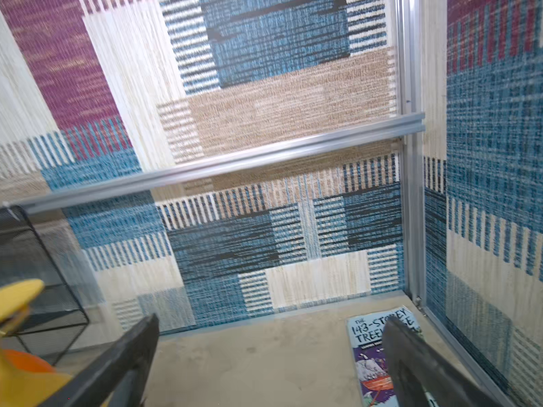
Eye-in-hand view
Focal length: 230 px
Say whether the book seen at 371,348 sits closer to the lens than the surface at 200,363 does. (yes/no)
yes
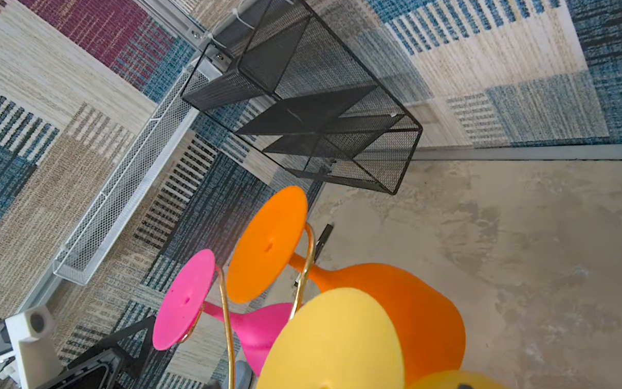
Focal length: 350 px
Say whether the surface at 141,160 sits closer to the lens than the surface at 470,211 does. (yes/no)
no
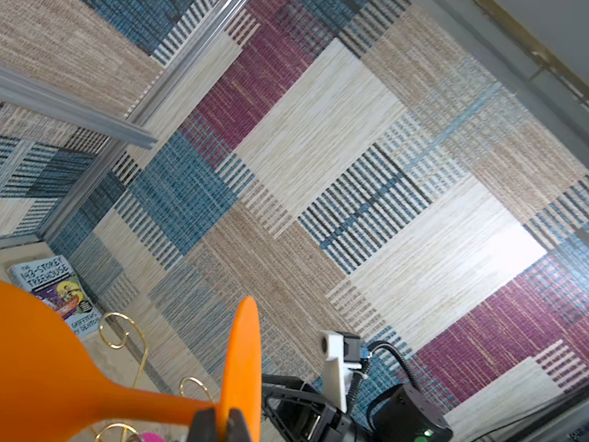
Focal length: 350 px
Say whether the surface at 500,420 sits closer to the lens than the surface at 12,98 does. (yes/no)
no
